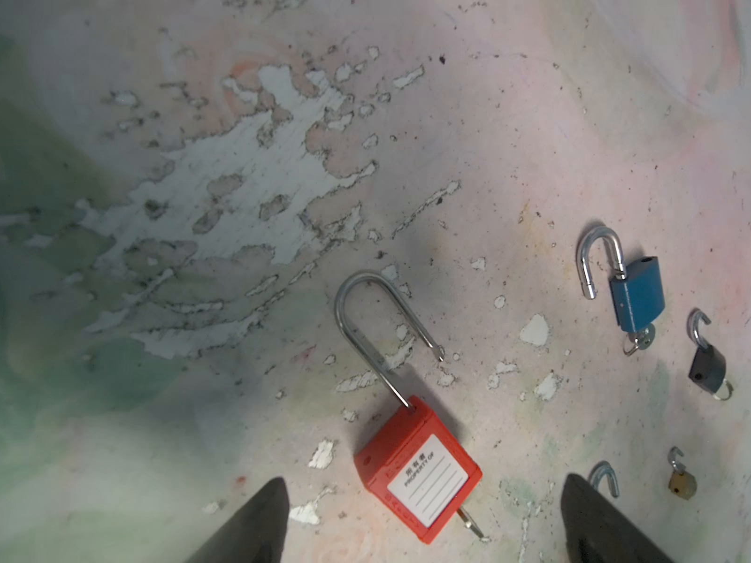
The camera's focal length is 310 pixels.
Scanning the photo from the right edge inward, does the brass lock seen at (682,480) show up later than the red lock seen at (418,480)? no
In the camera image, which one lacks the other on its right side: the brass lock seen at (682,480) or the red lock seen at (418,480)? the brass lock
